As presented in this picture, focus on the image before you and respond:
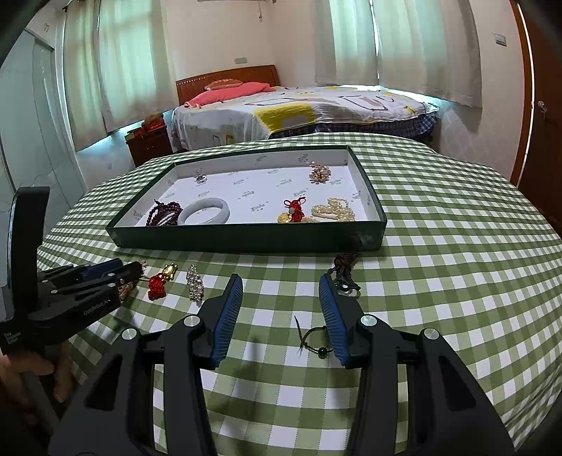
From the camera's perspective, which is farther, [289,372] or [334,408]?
[289,372]

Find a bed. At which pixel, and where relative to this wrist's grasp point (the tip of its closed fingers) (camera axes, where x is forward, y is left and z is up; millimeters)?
(299, 109), offset (533, -59, 437)

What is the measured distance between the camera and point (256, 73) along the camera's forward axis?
2.346 metres

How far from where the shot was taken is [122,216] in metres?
0.254

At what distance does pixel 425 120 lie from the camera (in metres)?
1.088

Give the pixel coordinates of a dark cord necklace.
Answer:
[346,274]

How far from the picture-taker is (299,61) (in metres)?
2.081

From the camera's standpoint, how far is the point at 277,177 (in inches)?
13.19

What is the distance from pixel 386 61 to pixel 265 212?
1.835 m

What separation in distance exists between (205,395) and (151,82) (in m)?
2.735

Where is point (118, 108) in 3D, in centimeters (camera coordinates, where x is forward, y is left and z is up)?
(159.2, 177.1, 129.0)

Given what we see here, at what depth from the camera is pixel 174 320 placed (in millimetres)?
153

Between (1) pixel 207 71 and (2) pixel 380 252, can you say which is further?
(1) pixel 207 71

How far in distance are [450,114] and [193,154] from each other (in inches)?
67.15

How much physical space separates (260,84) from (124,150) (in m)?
1.764

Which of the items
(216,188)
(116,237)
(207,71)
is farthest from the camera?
(207,71)

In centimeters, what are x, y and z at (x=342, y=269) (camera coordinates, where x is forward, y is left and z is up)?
(16.8, -4.9, -3.5)

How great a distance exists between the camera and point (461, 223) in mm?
204

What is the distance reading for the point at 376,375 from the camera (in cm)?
4.6
